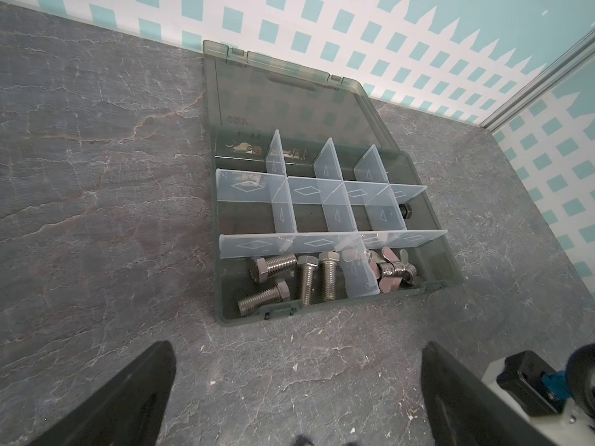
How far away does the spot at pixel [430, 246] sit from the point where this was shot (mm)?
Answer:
353 millimetres from the camera.
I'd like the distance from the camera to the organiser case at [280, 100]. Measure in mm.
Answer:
406 millimetres from the camera.
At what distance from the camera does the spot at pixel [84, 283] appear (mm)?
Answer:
About 212 millimetres.
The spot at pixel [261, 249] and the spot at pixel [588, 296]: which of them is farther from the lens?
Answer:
The spot at pixel [588, 296] is more distant.
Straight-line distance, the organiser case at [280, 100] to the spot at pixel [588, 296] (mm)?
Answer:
It's about 691 millimetres.
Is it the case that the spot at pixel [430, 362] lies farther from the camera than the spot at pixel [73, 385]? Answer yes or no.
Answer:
no
